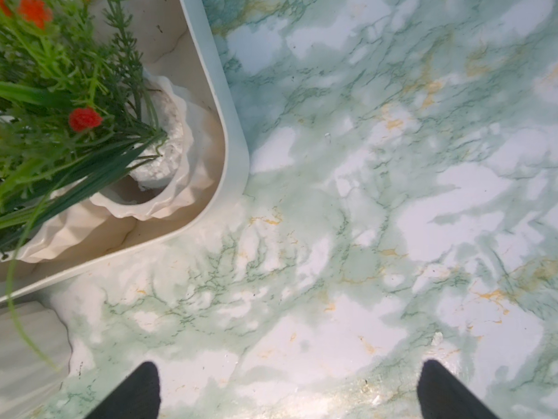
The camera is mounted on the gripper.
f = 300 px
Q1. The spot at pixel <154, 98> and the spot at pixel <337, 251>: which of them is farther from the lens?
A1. The spot at pixel <337, 251>

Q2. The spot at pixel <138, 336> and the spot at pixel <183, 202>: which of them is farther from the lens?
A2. The spot at pixel <138, 336>

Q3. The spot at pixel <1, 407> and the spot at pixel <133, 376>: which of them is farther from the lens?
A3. The spot at pixel <1, 407>

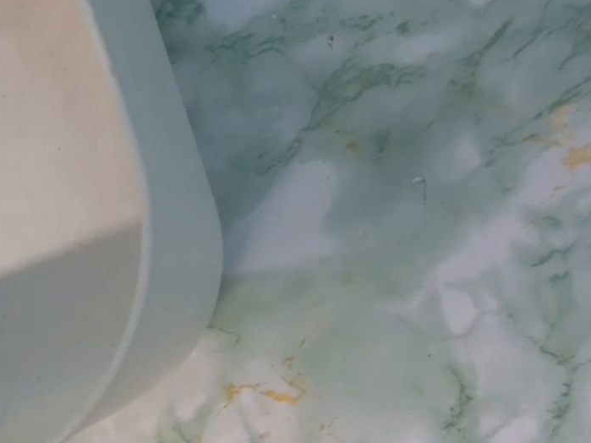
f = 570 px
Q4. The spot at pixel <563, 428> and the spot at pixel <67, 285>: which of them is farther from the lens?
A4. The spot at pixel <67, 285>

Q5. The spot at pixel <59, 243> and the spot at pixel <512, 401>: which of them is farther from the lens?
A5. The spot at pixel <59, 243>

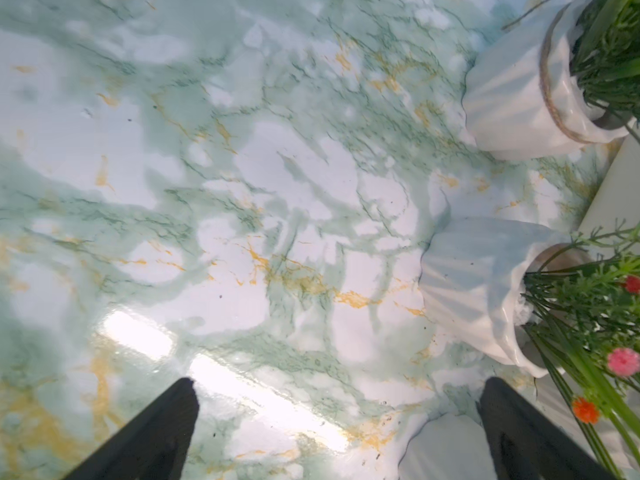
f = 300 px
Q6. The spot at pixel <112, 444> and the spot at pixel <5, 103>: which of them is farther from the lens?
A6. The spot at pixel <5, 103>

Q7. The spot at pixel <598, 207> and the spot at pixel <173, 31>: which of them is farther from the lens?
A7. The spot at pixel <598, 207>

